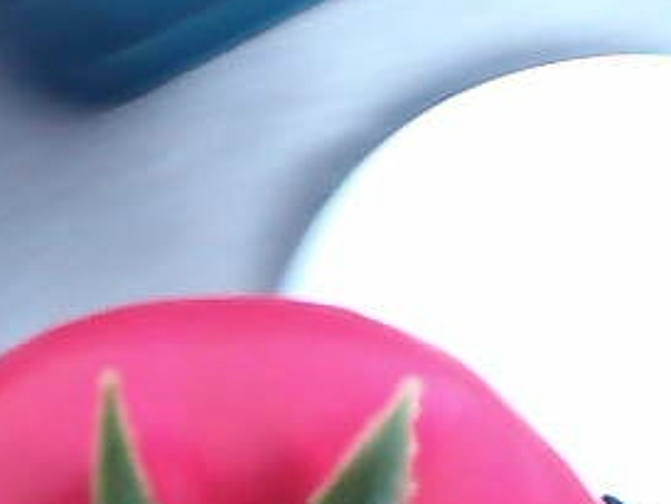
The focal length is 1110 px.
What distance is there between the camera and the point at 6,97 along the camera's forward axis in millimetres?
286

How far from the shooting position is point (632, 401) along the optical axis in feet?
1.02

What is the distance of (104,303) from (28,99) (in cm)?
5.7

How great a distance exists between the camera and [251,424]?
0.09m

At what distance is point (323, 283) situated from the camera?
0.29 meters

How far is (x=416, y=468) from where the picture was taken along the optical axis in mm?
85

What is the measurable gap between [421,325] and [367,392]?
21.2 cm

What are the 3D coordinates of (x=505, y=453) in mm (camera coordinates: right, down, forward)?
(13, 16, 89)

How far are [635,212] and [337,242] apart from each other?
8.6 centimetres

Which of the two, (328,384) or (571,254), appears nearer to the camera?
(328,384)

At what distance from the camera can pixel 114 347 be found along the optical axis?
9.1 centimetres

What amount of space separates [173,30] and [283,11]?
3.1cm

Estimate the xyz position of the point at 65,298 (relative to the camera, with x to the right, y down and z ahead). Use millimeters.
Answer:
(-70, 12, 284)

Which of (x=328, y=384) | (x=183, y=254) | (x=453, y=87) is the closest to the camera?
(x=328, y=384)

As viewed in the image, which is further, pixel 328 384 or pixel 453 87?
pixel 453 87

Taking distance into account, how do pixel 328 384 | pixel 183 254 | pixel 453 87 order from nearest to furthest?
pixel 328 384
pixel 183 254
pixel 453 87

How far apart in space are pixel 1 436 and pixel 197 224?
8.24 inches

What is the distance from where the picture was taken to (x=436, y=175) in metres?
0.30

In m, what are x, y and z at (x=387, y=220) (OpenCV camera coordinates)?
(0.014, -0.008, 0.297)

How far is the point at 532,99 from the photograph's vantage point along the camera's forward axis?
30.4 cm

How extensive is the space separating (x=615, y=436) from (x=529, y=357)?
0.03 meters

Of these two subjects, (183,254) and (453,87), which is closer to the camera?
(183,254)

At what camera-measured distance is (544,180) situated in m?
0.31
